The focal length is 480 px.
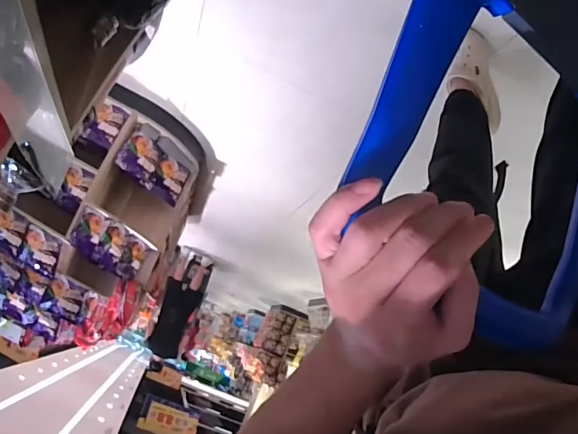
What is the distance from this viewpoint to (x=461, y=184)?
79.8 centimetres

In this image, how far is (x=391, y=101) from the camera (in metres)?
0.279

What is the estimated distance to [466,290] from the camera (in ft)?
0.877

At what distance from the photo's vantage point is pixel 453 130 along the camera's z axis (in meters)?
0.973

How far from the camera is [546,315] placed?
32.8 cm

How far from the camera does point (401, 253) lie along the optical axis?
0.807ft

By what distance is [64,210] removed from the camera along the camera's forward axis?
2.658 meters

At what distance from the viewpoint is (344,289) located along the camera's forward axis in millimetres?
263
